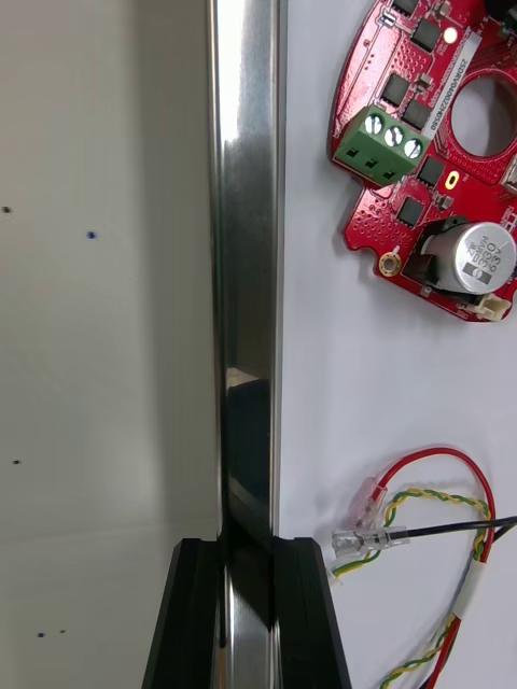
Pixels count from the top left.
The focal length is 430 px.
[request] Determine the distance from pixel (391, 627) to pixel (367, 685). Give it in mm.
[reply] 33 millimeters
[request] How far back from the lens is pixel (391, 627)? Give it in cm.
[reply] 18.3 centimeters
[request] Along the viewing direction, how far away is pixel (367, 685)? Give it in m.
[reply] 0.191 meters
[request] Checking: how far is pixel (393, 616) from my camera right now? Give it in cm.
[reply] 18.2 centimeters
